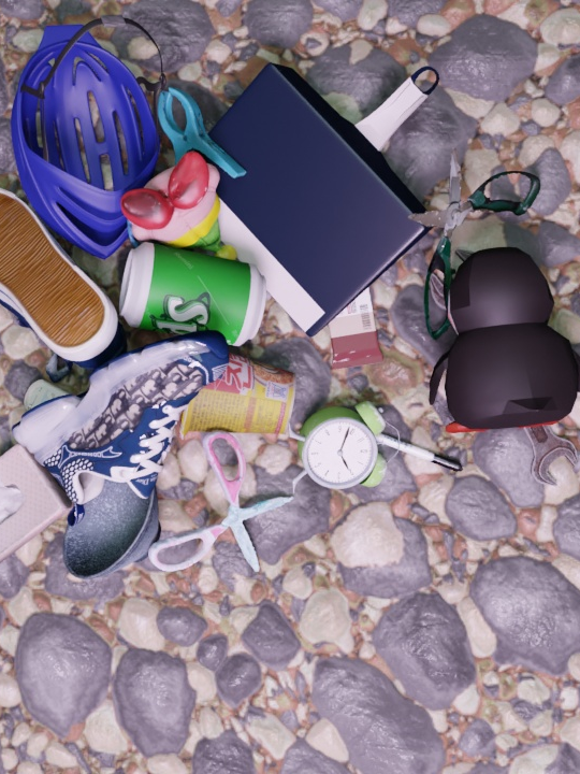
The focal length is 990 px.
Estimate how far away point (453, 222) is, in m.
1.02
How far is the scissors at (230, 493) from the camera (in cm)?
103.2
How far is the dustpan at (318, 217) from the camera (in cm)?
104.6
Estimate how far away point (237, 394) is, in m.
0.99
